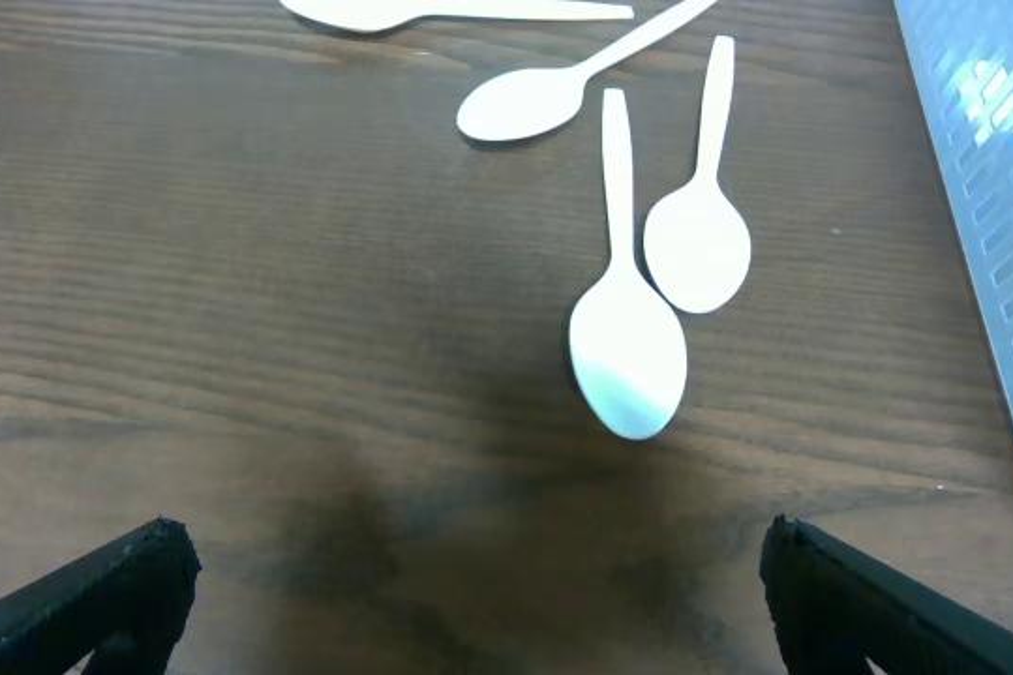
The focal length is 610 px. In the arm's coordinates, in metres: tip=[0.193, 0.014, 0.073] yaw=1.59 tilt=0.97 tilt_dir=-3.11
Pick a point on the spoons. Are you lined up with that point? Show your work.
Spoons: pixel (629, 338)
Going straight down, the gripper lands at: (470, 611)
Offset right in the picture ≈ 0.052 m
Offset up in the picture ≈ 0.083 m
Picture right, in the arm's axes = (cos(yaw), sin(yaw)) = (cos(1.59), sin(1.59)) = (-0.019, 1.000)
Picture up, in the arm's axes = (-sin(yaw), cos(yaw)) = (-1.000, -0.019)
Move = offset right × picture right + offset up × picture up = 0.052 × (-0.019, 1.000) + 0.083 × (-1.000, -0.019) = (-0.084, 0.050) m
New position = tip + move = (0.193, 0.014) + (-0.084, 0.050) = (0.109, 0.064) m
Distance to move = √((-0.084)² + 0.050²) = 0.098 m
Lined up (within 0.02 m)? 0.098 ≥ 0.02, so no
